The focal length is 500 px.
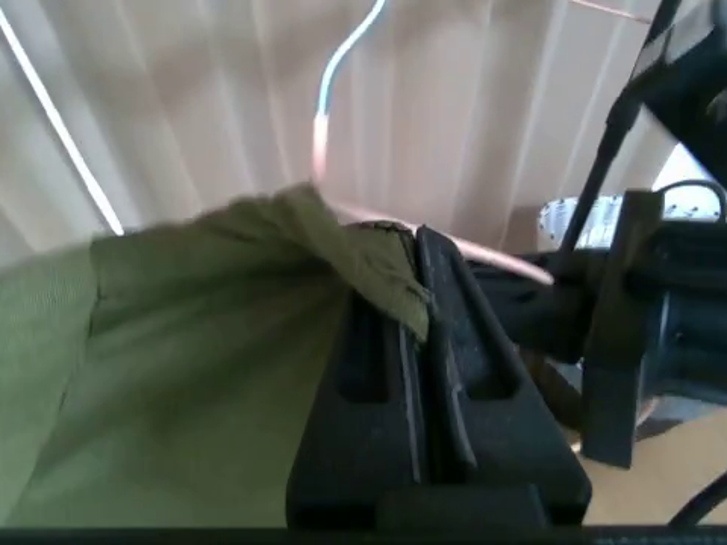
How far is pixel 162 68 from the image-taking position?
1.931 feet

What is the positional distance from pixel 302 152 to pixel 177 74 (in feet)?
0.72

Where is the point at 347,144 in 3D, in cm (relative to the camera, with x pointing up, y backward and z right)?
(21.0, -80.2, -2.7)

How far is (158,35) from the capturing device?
0.56 m

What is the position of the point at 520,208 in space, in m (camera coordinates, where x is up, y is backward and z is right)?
(0.155, -1.173, 0.373)

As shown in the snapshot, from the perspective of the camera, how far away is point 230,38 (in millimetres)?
600

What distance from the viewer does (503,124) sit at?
0.95m

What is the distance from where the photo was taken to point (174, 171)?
685mm

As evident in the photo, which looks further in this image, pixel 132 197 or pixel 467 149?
pixel 467 149

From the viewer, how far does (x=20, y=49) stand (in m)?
0.50

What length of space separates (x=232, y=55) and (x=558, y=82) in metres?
0.63

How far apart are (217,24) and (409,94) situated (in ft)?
1.08

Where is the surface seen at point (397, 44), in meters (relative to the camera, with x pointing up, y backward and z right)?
(0.337, -0.722, 0.049)

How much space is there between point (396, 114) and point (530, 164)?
41.0cm

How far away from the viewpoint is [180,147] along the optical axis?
0.67m

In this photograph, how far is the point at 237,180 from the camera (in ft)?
2.46

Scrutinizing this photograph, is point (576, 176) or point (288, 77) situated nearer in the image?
point (288, 77)

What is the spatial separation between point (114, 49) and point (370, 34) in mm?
330

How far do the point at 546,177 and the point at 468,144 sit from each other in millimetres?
291

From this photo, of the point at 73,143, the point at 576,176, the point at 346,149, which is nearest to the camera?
the point at 73,143

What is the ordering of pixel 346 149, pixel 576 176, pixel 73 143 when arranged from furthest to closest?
1. pixel 576 176
2. pixel 346 149
3. pixel 73 143

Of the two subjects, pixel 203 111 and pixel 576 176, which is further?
pixel 576 176

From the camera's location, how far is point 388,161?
2.863 ft
